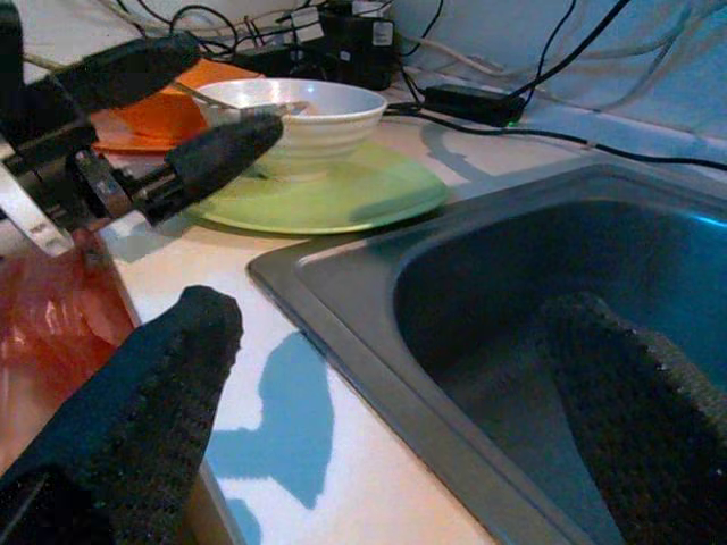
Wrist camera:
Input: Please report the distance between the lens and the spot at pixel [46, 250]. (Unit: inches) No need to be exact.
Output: It's about 8 in away.
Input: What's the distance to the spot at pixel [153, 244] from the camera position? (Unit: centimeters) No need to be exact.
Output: Depth: 29 cm.
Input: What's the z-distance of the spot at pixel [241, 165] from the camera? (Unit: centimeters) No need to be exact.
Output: The depth is 25 cm.
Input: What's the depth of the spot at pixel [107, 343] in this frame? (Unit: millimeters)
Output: That's 425 mm.
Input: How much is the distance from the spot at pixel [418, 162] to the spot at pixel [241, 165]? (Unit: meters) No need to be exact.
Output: Close to 0.25 m.
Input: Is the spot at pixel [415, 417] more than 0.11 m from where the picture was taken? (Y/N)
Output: Y.
